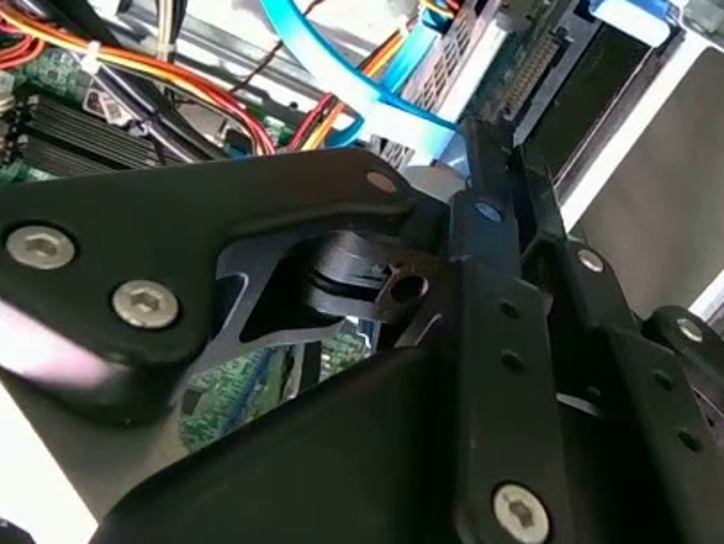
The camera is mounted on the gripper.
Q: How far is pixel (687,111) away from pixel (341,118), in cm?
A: around 12.8 cm
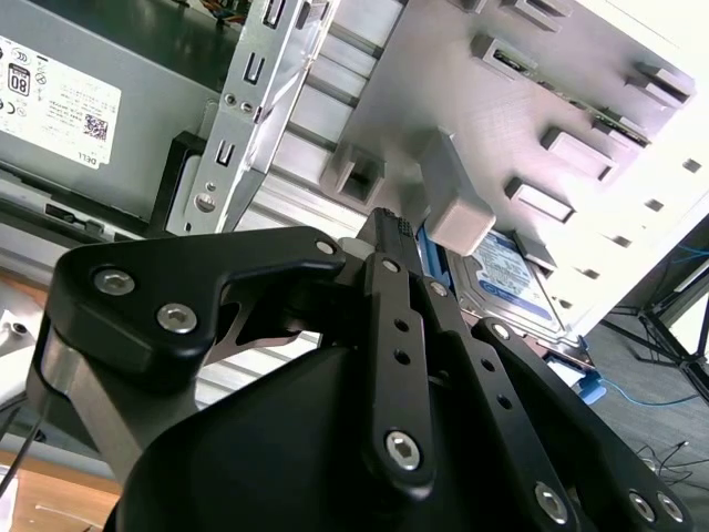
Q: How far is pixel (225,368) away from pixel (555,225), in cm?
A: around 37.2 cm
